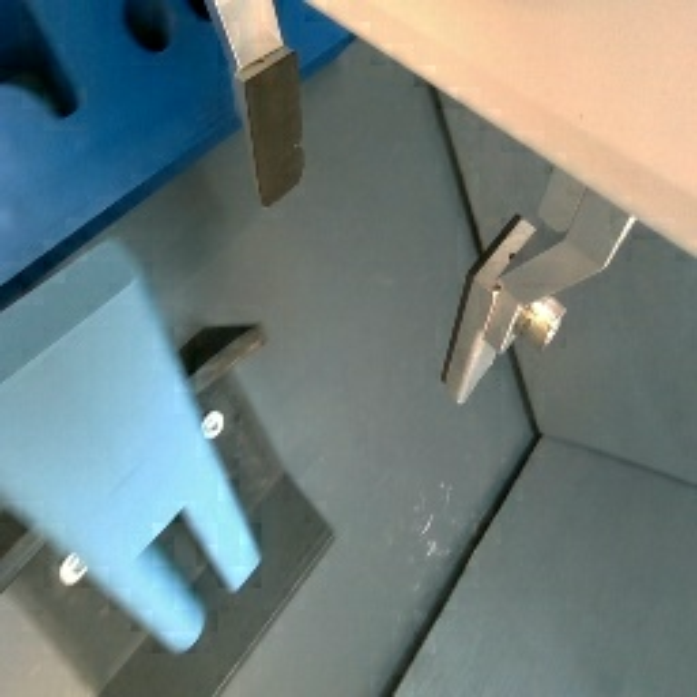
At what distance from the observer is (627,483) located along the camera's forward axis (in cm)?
36.7

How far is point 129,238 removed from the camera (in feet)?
0.68

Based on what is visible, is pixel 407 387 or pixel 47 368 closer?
pixel 47 368

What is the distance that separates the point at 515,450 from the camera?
1.239 feet

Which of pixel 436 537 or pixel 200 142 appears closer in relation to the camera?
pixel 200 142

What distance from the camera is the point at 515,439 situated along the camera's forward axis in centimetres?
37.7

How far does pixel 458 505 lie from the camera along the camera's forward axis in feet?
1.11

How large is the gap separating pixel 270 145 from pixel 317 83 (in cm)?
14.2

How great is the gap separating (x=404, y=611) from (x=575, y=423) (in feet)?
0.65

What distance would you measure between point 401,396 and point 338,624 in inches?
4.80

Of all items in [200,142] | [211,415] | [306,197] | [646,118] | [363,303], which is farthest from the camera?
[363,303]

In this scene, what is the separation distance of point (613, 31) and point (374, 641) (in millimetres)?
298

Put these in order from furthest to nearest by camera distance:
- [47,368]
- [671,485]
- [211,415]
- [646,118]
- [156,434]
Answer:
[671,485] → [211,415] → [156,434] → [47,368] → [646,118]

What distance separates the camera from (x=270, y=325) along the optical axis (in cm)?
24.8

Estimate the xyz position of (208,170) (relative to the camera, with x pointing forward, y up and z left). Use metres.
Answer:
(0.226, 0.072, 0.071)

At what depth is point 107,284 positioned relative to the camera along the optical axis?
108 millimetres

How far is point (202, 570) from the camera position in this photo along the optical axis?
220 millimetres

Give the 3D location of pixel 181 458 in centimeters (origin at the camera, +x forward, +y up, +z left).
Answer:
(14.6, -2.9, 5.5)

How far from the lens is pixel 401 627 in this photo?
0.31m

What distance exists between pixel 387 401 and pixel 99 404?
0.681 feet

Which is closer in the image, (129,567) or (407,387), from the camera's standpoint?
(129,567)

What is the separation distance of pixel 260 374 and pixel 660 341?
31.2cm

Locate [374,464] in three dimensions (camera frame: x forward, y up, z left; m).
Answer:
(0.291, -0.060, -0.023)
